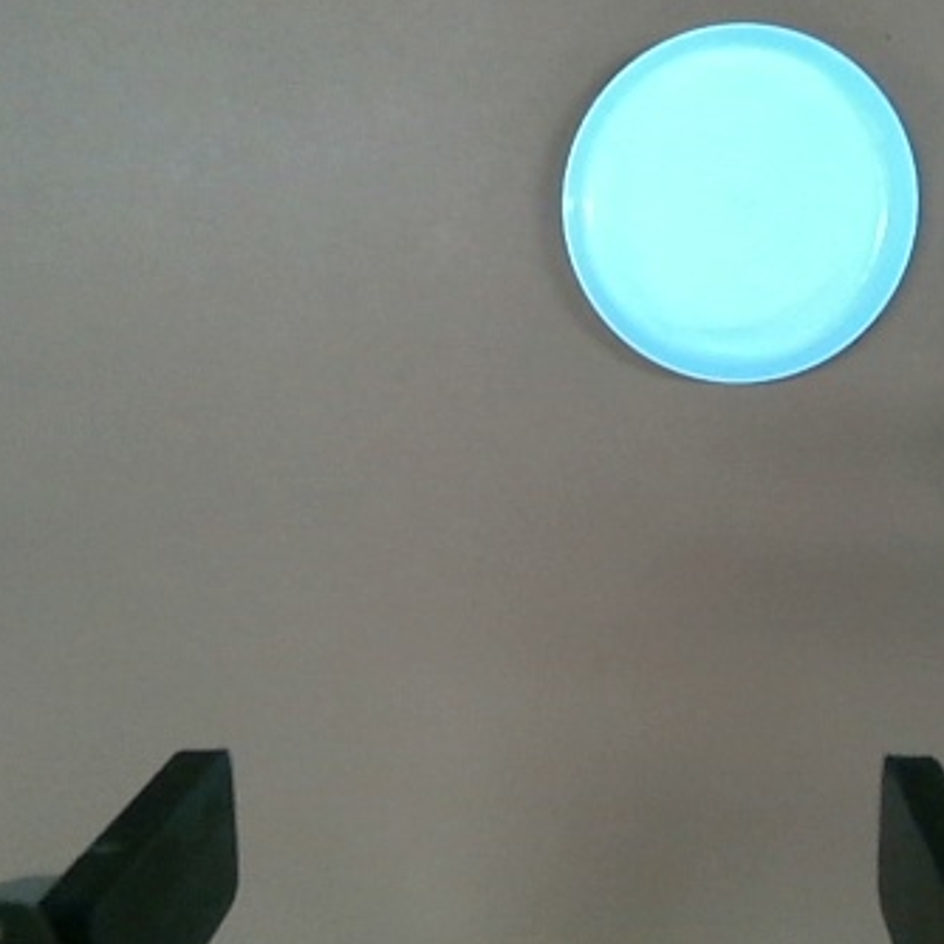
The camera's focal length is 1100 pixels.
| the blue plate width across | 7.3 inches |
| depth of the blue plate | 22.9 inches |
